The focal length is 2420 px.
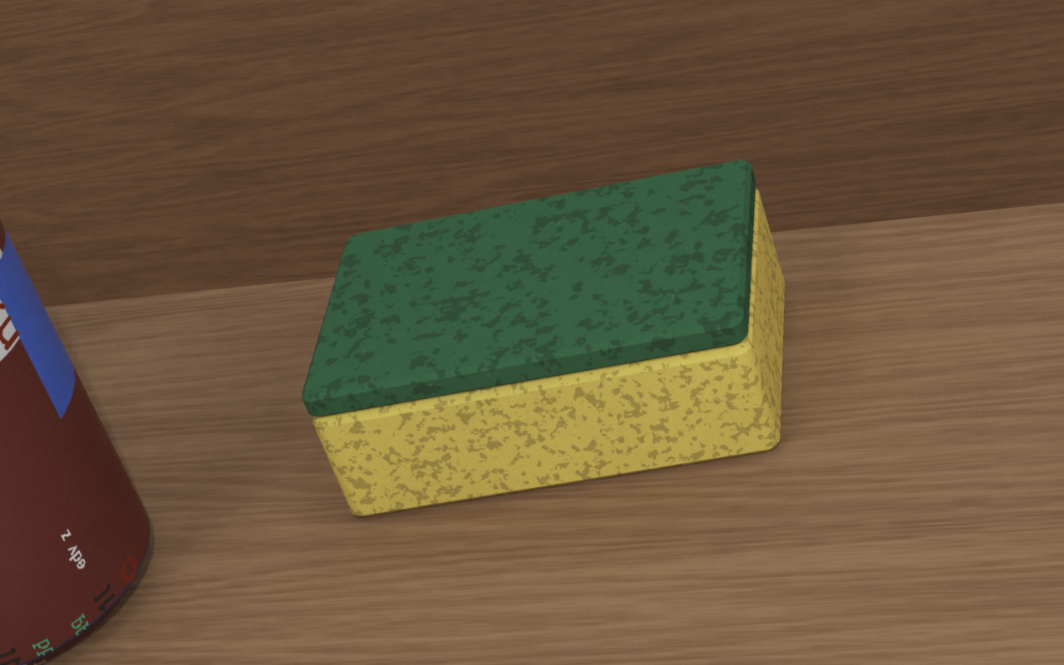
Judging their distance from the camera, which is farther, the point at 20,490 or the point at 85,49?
the point at 85,49

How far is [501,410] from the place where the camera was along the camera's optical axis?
495 mm

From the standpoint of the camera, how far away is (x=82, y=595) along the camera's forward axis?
50.3cm

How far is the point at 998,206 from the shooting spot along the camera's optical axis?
851 millimetres

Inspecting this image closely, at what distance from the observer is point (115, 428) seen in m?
0.576

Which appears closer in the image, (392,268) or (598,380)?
(598,380)

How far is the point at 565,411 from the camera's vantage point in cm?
49.4

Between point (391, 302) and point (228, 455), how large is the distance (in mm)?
62

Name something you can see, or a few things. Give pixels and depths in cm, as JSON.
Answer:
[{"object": "sponge", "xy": [552, 342], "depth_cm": 48.9}]

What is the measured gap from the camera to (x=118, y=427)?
0.576m

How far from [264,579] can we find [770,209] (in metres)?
0.402

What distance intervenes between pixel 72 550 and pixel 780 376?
0.497 feet

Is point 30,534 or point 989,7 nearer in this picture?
point 30,534

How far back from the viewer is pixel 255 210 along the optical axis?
3.065 feet

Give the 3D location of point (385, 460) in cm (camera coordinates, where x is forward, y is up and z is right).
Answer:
(50.7, -2.7, -3.1)

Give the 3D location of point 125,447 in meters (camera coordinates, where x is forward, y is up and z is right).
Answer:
(0.568, -0.027, -0.095)

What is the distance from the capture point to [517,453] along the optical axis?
1.646 ft

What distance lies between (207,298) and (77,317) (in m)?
0.037
